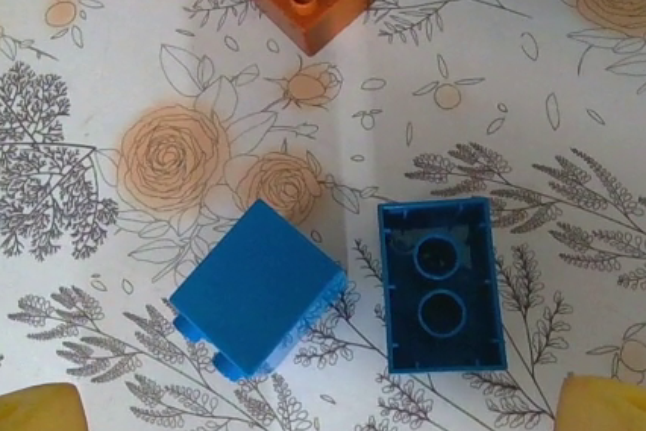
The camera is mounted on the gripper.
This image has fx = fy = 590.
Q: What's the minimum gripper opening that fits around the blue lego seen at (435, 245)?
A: ~3.0 centimeters.
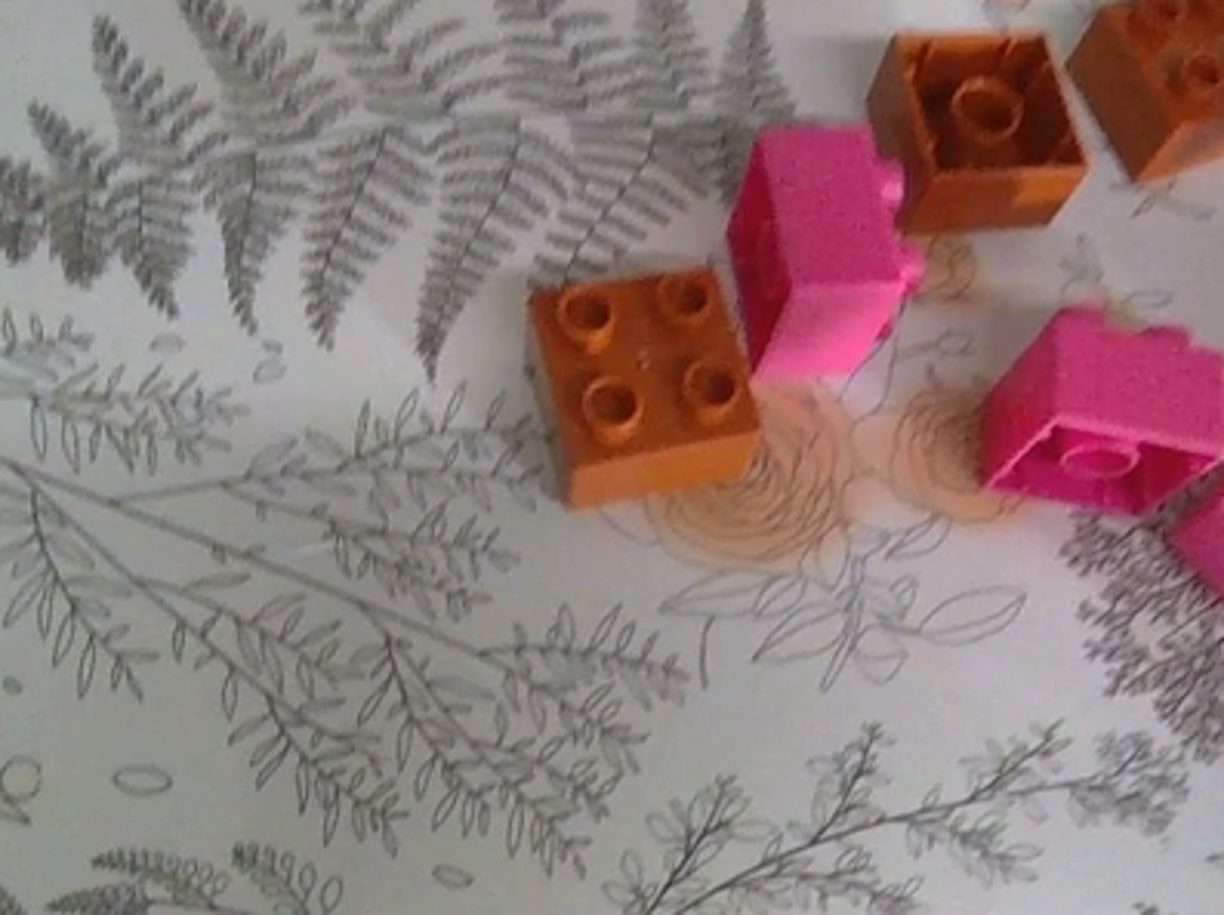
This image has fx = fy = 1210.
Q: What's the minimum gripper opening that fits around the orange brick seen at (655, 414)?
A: ~3.1 centimeters.
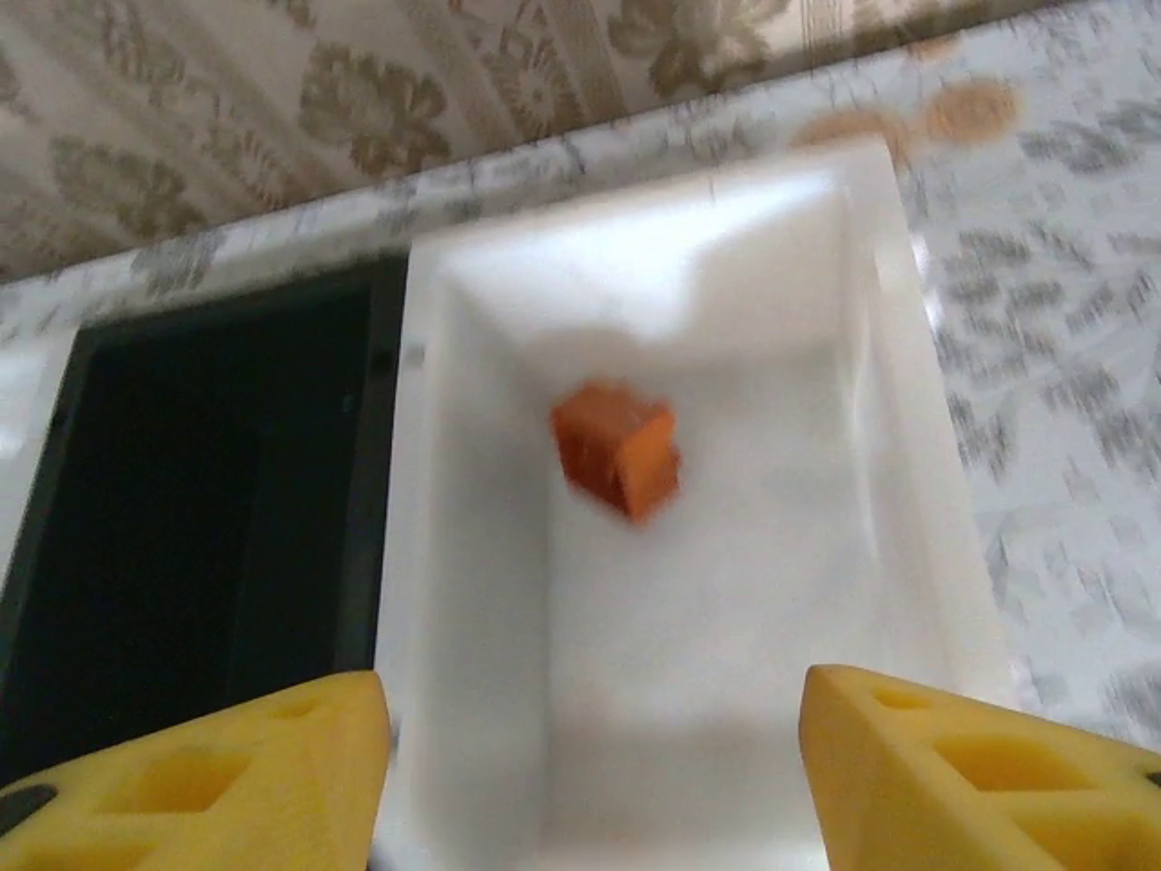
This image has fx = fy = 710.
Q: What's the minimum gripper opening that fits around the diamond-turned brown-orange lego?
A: ~4.2 centimeters.
